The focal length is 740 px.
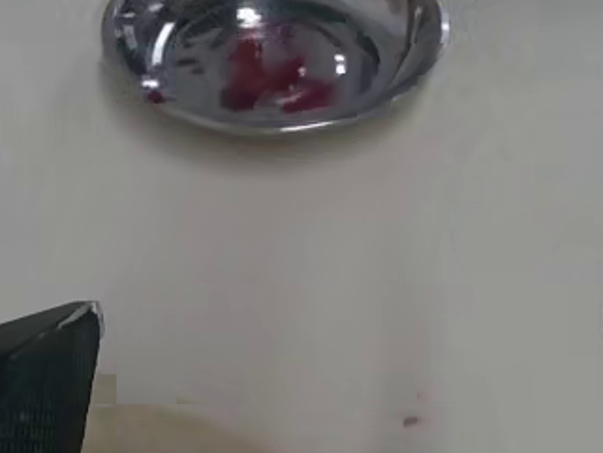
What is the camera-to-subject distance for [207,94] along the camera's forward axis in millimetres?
306

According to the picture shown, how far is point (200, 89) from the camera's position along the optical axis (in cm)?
30.9

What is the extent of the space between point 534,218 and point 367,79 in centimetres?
9.1

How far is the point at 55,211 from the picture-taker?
0.869 feet

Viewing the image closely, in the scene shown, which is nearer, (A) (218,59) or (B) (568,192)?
(B) (568,192)

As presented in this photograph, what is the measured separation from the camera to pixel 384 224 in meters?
0.260

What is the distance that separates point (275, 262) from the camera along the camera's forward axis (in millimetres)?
249

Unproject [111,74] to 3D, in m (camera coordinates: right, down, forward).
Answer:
(-0.081, -0.064, 0.316)

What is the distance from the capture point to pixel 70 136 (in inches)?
11.45

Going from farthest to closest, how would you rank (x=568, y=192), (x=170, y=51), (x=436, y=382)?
(x=170, y=51), (x=568, y=192), (x=436, y=382)

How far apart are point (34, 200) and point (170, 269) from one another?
0.205ft

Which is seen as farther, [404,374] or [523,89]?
[523,89]

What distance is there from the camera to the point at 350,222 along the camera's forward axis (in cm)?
26.1

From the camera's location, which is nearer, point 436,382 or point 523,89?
point 436,382

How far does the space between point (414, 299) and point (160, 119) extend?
0.420 ft

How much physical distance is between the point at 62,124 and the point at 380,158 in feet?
0.413

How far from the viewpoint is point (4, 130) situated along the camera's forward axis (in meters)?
0.293

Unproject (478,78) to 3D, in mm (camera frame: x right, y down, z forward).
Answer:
(74, -62, 315)

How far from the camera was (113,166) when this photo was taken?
280mm

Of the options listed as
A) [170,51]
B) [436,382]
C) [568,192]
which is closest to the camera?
[436,382]

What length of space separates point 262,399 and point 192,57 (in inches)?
6.55

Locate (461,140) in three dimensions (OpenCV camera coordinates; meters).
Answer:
(0.062, -0.033, 0.289)

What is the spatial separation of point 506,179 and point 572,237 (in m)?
0.034
